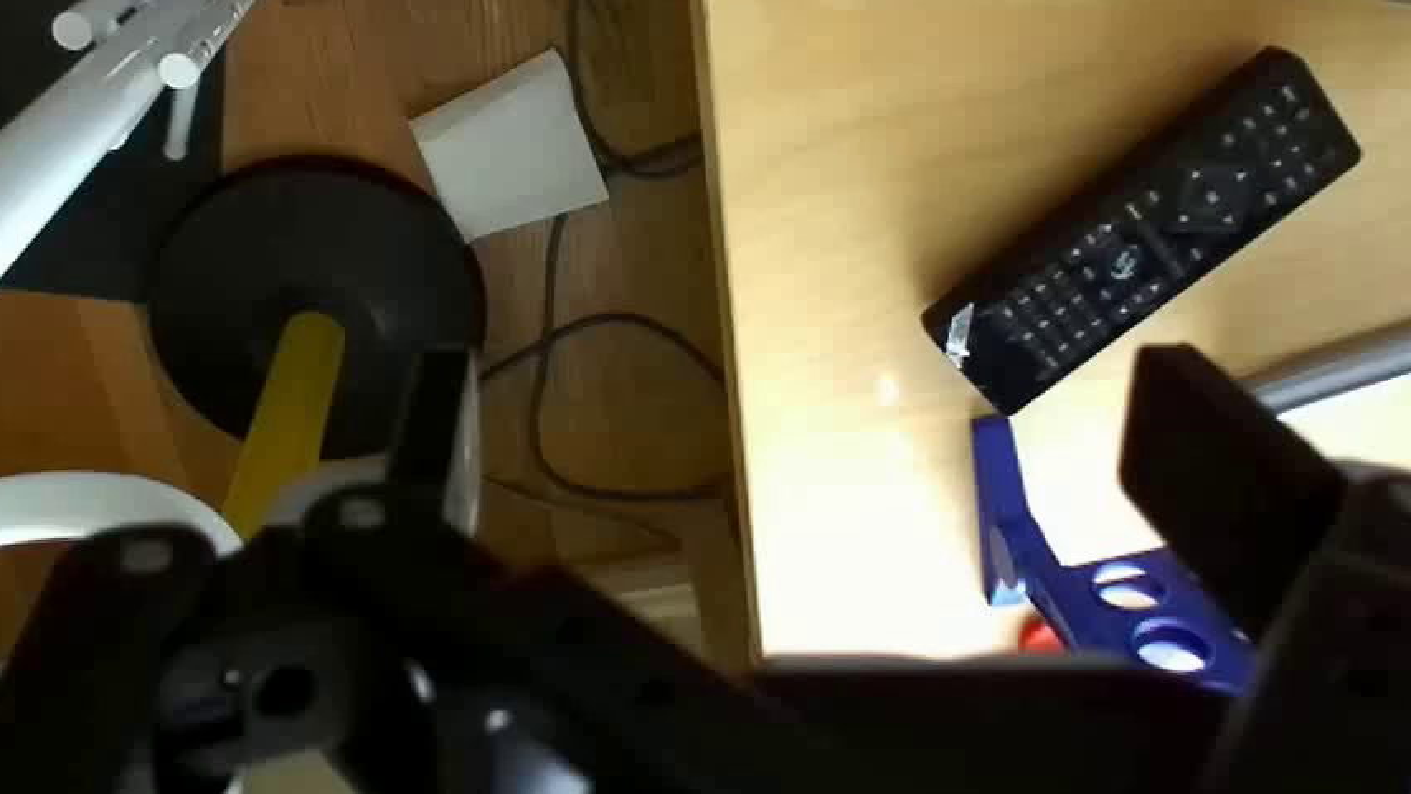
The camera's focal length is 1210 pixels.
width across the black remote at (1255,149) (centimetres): 5.6
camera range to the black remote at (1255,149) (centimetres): 44.8
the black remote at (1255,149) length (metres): 0.164
